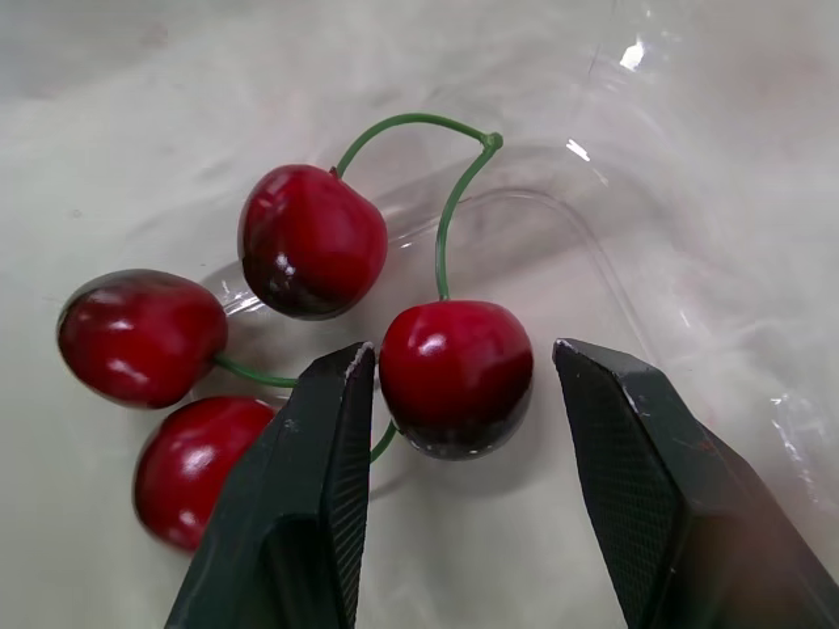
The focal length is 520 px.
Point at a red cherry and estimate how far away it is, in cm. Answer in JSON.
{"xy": [140, 333], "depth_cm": 9.6}
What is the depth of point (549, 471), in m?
0.11
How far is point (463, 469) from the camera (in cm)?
10.7
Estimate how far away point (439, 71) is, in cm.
12.4
